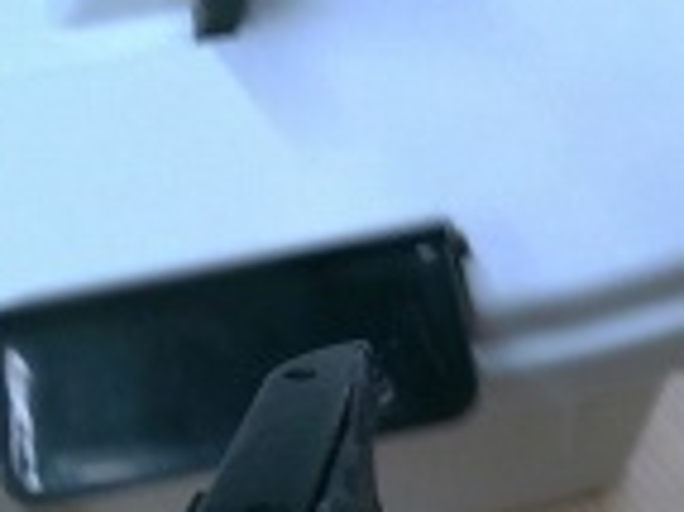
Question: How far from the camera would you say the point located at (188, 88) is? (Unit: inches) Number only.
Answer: 7.3

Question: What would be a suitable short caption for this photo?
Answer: Gripper above a dark, glossy object

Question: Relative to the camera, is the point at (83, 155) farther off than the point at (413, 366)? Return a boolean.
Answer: true

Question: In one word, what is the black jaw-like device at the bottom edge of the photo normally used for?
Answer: Gripping

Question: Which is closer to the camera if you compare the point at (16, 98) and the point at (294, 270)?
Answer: point at (294, 270)

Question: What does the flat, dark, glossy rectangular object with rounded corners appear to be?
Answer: Possibly a smartphone

